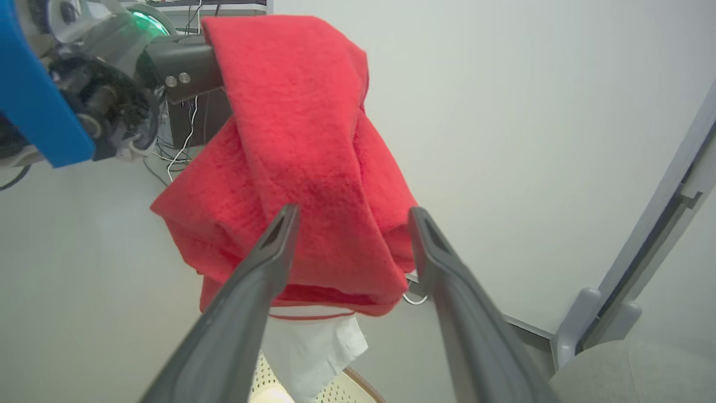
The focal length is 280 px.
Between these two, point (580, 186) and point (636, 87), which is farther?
point (580, 186)

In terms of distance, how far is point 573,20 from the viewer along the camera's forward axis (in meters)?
0.487

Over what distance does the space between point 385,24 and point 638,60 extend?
504 mm

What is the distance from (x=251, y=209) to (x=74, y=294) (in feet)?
2.987

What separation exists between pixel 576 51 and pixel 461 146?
27.3cm

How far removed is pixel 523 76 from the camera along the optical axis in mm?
554

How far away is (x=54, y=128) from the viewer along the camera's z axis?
0.314 ft

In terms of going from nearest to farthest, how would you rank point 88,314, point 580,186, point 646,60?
point 646,60
point 580,186
point 88,314

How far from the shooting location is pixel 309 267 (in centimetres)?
13.0

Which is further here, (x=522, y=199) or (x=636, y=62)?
(x=522, y=199)

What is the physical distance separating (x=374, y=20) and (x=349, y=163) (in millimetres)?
680

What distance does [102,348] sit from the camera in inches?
22.46

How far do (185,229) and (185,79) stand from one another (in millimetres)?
74

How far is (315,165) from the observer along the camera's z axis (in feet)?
0.392

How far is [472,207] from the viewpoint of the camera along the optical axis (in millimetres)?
687

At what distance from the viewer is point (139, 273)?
77.3 centimetres

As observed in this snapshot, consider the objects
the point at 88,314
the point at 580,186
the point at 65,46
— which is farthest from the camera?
the point at 88,314

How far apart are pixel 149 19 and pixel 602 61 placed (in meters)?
0.686

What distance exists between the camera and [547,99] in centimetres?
54.6

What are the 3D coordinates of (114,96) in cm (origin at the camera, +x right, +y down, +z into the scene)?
(-10.3, -4.4, 11.3)

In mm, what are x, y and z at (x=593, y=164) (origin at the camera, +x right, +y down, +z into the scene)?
(486, -70, 543)

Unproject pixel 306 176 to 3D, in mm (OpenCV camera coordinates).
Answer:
(-22, -10, 119)

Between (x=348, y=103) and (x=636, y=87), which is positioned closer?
(x=348, y=103)
